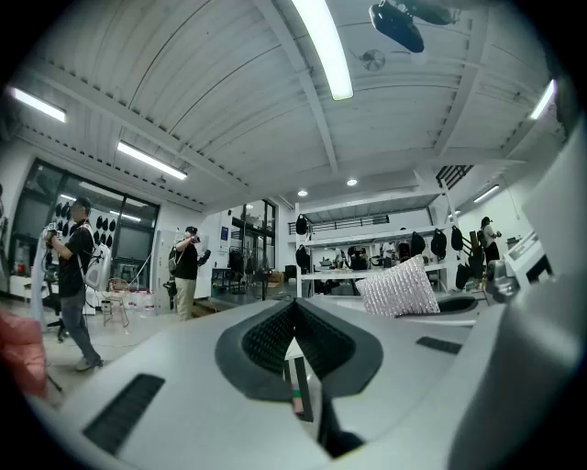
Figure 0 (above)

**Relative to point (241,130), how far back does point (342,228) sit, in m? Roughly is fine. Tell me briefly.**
5.9 m behind.

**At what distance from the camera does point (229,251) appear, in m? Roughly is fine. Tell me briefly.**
The depth is 4.7 m.

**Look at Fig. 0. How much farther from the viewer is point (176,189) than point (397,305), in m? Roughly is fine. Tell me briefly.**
By about 2.7 m.

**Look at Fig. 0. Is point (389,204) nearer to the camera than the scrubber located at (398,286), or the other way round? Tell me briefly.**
It looks like the scrubber located at (398,286) is nearer.

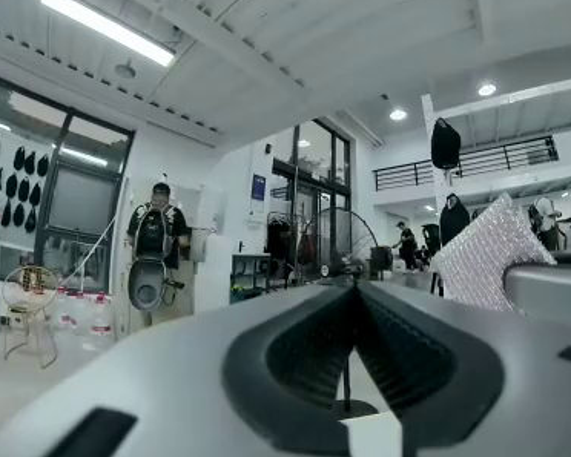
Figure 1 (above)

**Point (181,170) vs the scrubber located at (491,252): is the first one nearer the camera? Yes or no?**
no

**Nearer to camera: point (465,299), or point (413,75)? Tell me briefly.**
Point (465,299) is closer to the camera.

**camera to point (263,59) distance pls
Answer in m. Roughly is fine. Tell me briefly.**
1.9 m or so.

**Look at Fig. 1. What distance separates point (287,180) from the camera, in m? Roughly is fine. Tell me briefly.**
It's roughly 5.2 m from the lens.

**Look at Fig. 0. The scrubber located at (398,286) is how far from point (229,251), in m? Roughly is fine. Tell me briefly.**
5.2 m

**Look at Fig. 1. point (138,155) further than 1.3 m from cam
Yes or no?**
yes

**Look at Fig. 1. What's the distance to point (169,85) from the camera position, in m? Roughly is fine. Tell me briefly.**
Around 2.4 m.

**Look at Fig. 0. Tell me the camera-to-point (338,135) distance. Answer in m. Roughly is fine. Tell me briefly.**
1.7 m or so.

